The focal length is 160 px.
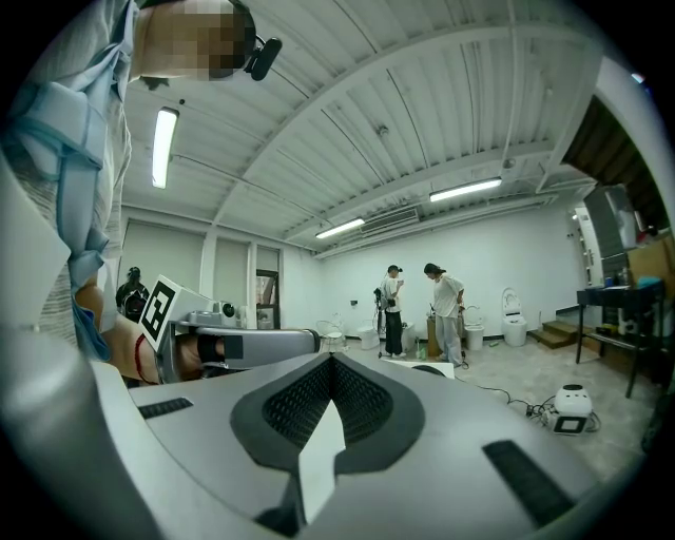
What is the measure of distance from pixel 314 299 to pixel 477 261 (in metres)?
4.075

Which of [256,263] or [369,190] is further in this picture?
[256,263]

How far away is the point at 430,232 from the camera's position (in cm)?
316.4

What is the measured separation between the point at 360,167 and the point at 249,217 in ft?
7.588

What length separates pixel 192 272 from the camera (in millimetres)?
2390

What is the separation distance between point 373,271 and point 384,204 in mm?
1681

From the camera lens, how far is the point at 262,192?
224.3 cm

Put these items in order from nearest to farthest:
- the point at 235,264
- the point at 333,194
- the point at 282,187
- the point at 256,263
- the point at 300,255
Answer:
the point at 282,187
the point at 333,194
the point at 235,264
the point at 256,263
the point at 300,255

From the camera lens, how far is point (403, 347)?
2603 millimetres

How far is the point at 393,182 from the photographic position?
7.125 ft

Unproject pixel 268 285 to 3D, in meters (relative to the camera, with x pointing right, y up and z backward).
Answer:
(-1.617, -0.252, -3.758)

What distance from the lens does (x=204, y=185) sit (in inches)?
70.83

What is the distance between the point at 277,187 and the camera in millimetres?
2214

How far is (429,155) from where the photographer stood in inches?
64.46

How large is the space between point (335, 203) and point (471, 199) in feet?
9.299

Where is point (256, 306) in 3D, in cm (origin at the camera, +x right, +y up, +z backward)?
(-179.5, -72.9, -346.1)

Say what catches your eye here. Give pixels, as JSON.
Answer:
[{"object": "toilet", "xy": [513, 325]}]

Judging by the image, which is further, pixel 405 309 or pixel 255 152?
pixel 405 309
